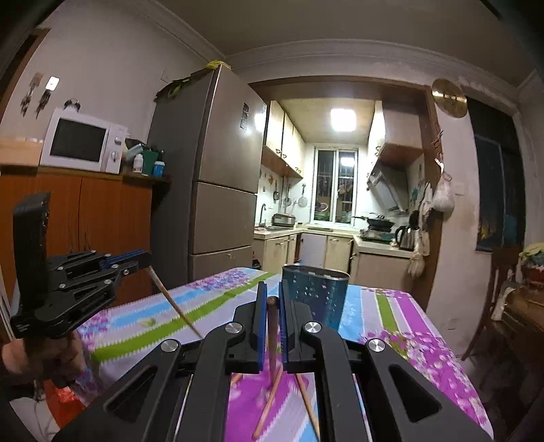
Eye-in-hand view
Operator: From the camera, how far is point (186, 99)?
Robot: 0.969 metres
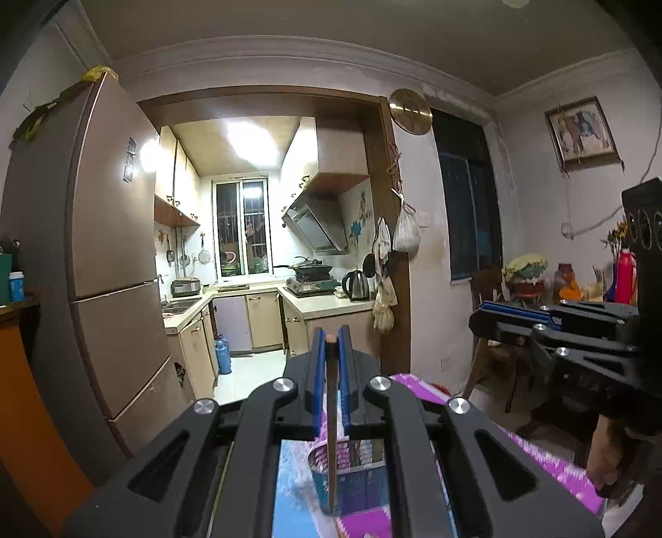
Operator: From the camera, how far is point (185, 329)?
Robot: 1.450 metres
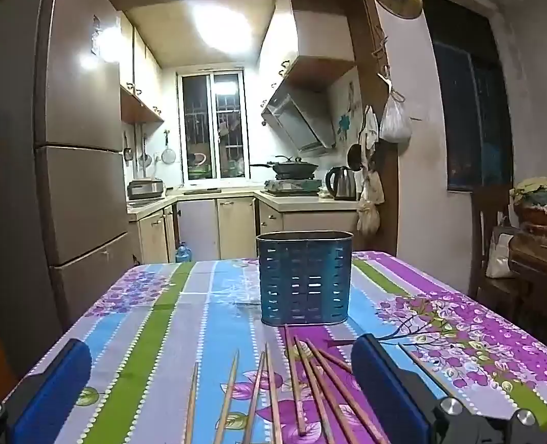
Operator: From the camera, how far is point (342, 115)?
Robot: 2.122 metres
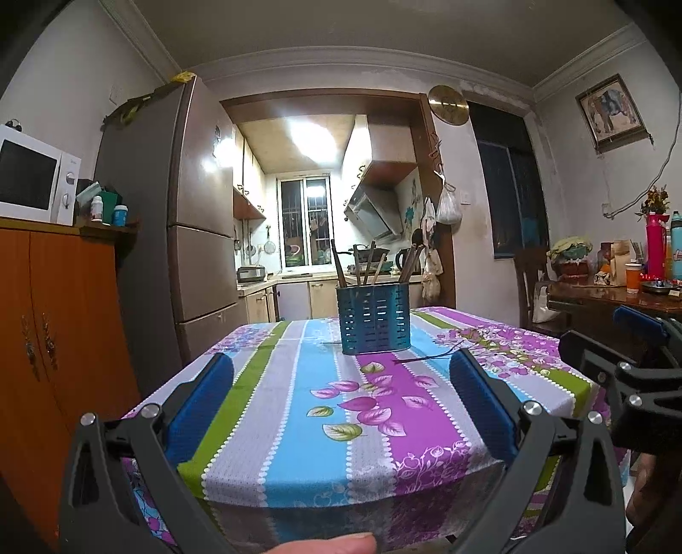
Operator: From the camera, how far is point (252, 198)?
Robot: 2.663 metres
